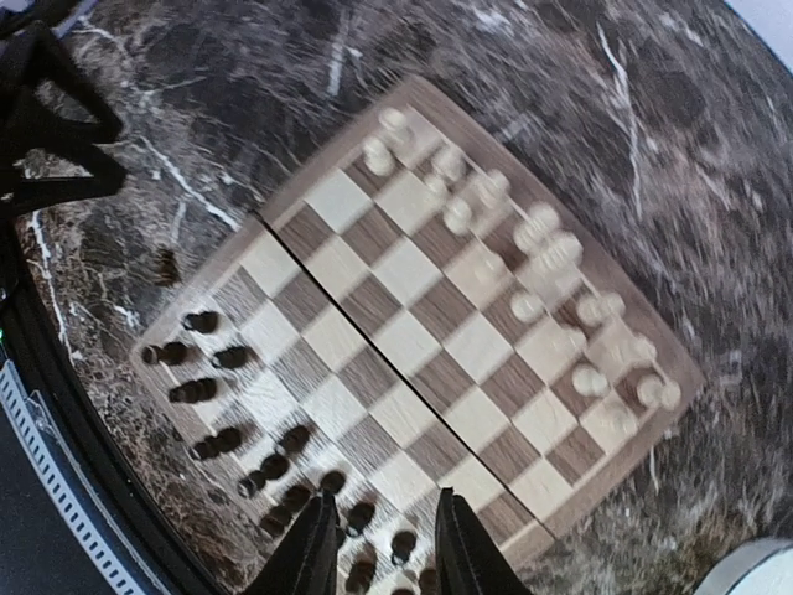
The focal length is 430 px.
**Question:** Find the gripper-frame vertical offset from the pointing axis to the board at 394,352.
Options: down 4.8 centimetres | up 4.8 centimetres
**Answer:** down 4.8 centimetres

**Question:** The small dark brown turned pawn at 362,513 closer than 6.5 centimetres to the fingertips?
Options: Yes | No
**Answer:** No

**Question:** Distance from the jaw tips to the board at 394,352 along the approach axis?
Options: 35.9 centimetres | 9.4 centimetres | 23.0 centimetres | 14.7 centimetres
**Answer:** 14.7 centimetres

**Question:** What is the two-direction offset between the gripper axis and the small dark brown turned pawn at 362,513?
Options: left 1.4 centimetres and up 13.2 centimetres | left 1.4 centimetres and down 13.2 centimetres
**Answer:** left 1.4 centimetres and down 13.2 centimetres

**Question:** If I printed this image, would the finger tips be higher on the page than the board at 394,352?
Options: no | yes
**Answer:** no

